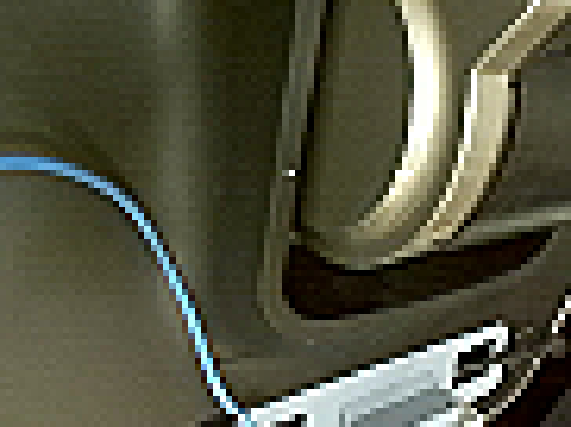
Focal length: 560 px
From the lens, the spot at column 134, row 21 is about 19.0 cm away.
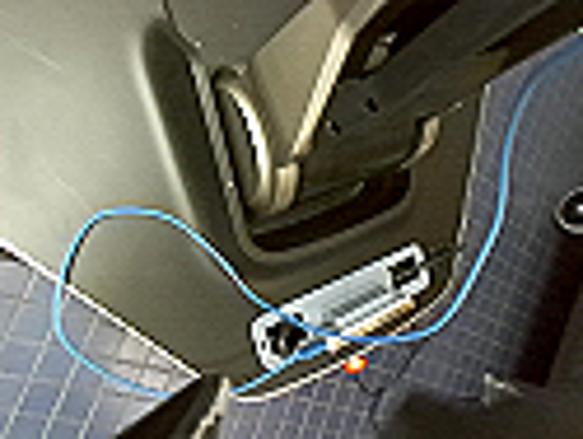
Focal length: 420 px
From the lens, the spot at column 580, row 105 is about 123.7 cm away.
